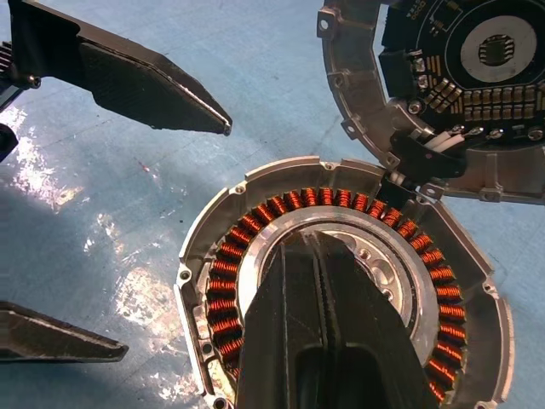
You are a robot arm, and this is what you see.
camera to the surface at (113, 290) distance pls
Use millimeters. approx. 124 mm
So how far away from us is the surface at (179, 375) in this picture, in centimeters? approx. 11.0 cm
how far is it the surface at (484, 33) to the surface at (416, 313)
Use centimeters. approx. 7.7 cm
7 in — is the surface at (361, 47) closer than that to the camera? yes
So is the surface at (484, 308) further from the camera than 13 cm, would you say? no
